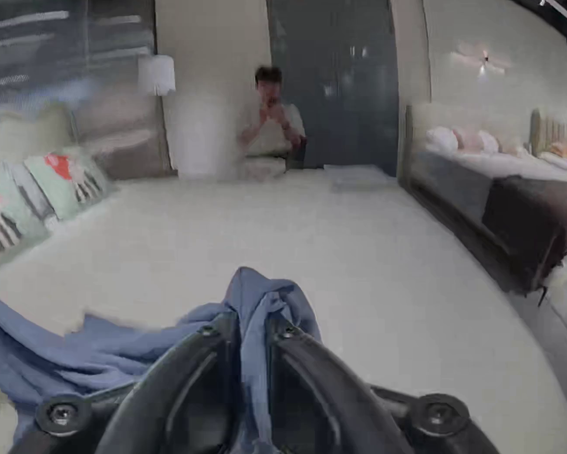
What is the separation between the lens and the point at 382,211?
792 millimetres

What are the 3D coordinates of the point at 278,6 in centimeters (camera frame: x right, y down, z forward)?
(1.8, -240.8, 200.5)

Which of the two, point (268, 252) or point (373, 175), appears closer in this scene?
point (268, 252)

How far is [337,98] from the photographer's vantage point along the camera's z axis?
248.0 cm

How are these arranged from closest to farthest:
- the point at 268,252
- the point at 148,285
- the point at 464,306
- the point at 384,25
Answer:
the point at 464,306 → the point at 148,285 → the point at 268,252 → the point at 384,25

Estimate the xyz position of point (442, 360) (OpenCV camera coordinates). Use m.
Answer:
(0.252, 0.210, 0.305)

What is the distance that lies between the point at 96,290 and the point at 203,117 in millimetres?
2615

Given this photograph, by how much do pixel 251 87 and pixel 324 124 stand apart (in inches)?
36.20

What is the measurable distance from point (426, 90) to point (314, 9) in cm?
158.2

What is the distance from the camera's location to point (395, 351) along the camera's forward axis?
1.105 ft

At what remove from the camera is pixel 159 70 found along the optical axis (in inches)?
66.67

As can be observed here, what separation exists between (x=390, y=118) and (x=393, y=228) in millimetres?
2420

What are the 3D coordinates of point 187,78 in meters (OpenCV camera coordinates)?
(-1.095, -1.723, 2.380)

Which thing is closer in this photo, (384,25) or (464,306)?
(464,306)

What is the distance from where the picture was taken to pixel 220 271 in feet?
1.761

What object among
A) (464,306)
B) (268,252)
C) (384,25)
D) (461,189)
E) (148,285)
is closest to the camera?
(464,306)

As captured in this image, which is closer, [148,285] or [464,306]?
[464,306]

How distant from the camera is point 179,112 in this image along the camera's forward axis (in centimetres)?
256.0

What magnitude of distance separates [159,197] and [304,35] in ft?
7.878

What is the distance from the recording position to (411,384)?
0.925 ft

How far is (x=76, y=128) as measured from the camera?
123.9 centimetres

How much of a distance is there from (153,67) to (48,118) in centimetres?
105.1

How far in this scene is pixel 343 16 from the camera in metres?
2.033
